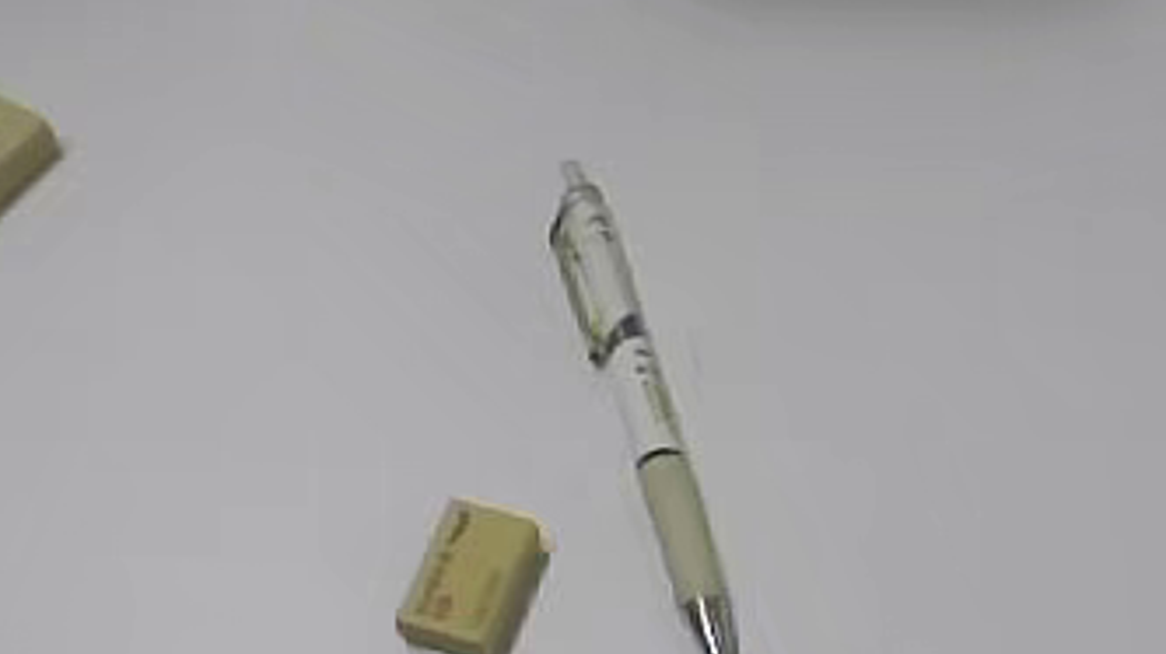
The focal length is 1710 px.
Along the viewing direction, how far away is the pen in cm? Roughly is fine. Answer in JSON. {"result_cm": 39}
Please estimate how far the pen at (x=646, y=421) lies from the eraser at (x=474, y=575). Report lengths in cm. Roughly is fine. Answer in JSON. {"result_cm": 6}
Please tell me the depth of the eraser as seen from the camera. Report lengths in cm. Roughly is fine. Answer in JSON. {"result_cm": 37}
